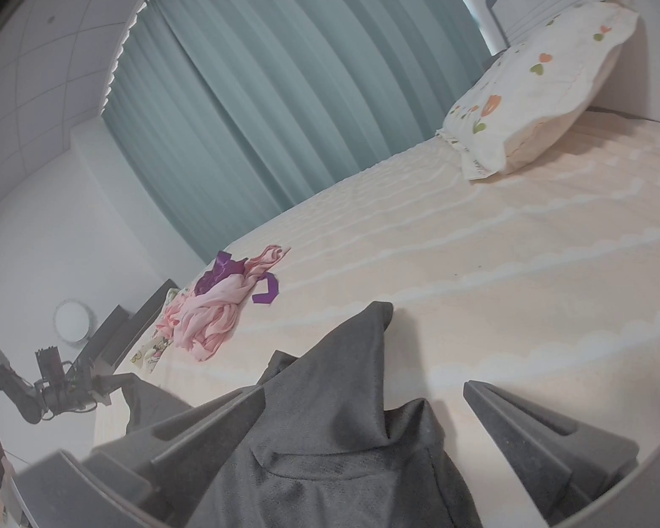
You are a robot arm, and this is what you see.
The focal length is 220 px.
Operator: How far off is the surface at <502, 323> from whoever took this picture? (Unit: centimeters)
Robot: 10.9 centimetres
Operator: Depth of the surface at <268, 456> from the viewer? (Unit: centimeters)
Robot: 10.6 centimetres
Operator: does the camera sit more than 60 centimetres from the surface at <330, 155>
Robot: yep
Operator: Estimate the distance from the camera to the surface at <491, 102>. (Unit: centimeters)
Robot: 25.0 centimetres
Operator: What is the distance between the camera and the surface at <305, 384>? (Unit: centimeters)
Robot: 12.8 centimetres
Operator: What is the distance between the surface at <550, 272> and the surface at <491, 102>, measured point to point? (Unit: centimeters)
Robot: 32.5 centimetres
